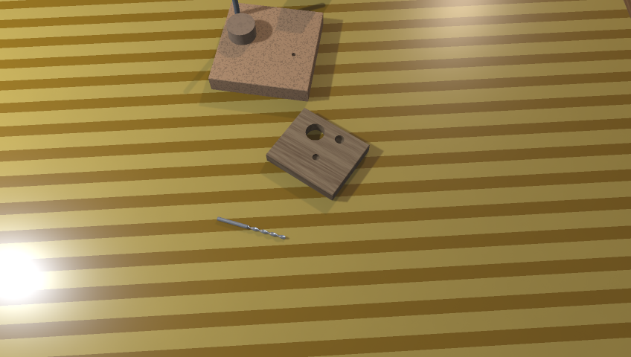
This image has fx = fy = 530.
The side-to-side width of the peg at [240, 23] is 28 millimetres.
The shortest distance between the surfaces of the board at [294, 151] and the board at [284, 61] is 14 millimetres.
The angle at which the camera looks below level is 64 deg.
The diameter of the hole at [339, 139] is 9 millimetres.
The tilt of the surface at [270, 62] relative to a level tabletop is 0 deg.
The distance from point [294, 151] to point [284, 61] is 95 millimetres.
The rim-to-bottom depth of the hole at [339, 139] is 5 millimetres.
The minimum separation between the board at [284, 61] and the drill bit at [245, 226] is 129 millimetres.
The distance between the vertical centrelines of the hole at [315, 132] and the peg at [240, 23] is 130 millimetres.
